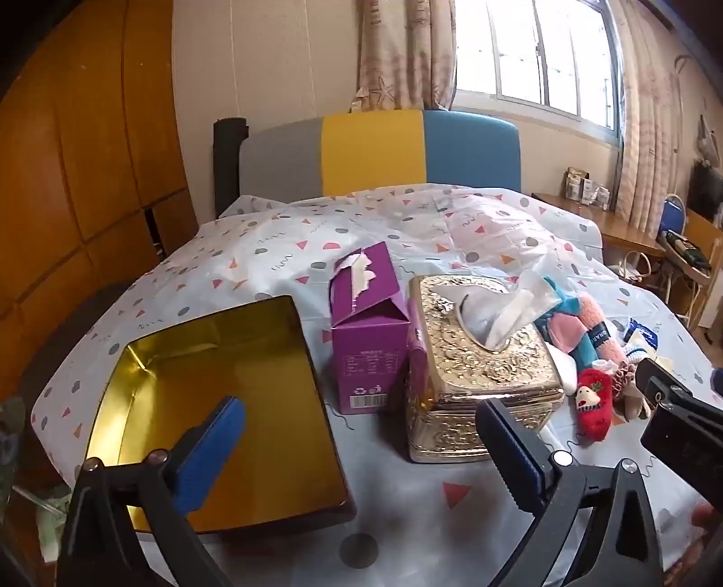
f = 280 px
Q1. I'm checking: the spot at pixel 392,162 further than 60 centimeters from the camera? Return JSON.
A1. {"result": true}

